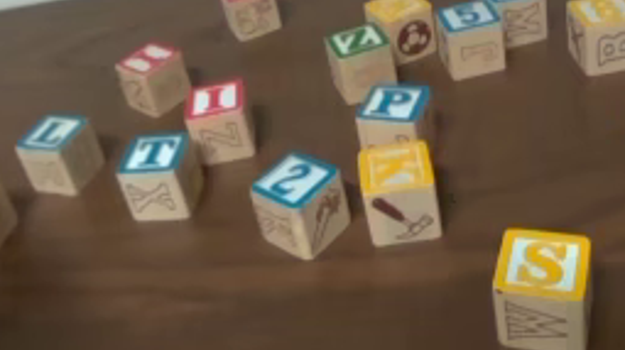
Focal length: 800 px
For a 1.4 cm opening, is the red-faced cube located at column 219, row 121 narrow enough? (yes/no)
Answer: No.
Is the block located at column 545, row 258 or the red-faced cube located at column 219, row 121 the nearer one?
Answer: The block.
